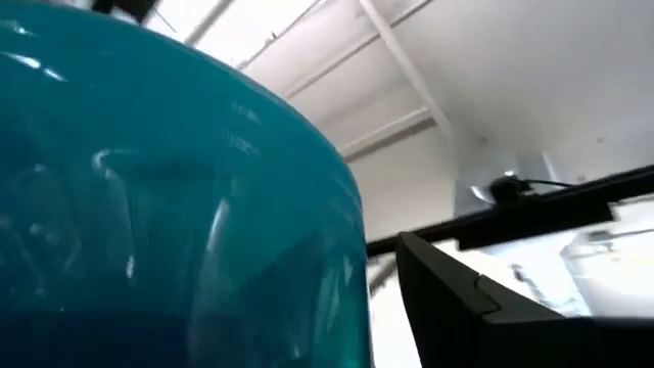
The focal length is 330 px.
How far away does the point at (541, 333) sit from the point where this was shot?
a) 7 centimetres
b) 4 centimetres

b

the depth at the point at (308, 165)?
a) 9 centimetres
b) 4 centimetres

a

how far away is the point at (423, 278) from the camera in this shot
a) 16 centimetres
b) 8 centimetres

b

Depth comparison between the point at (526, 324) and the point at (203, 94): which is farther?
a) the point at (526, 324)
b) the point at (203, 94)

b

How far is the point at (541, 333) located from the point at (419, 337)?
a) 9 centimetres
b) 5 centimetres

b

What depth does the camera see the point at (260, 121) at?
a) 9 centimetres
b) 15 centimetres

a

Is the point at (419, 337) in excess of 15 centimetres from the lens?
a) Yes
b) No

b

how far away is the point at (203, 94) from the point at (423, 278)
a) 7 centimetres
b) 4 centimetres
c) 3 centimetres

a

